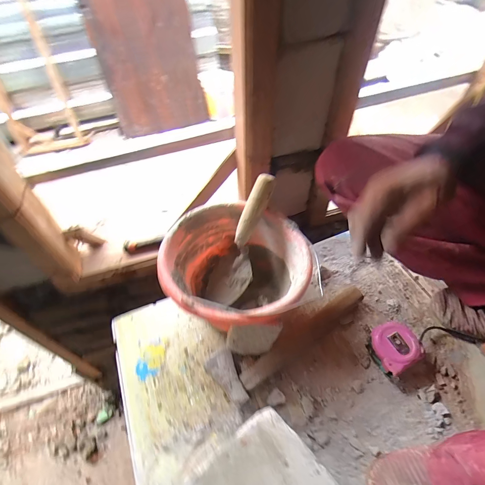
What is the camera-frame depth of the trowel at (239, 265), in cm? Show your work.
Edge pixels: (274, 176), (213, 302)
Actual size parallel to the image plane: about 25.2 cm
Apparent size = sqrt((274 - 213)^2 + (302 - 176)^2) = 140 px
Focal length: about 280 px
Distance = focal length * actual size / apparent size = 280 * 25.2 / 140 = 50.4 cm
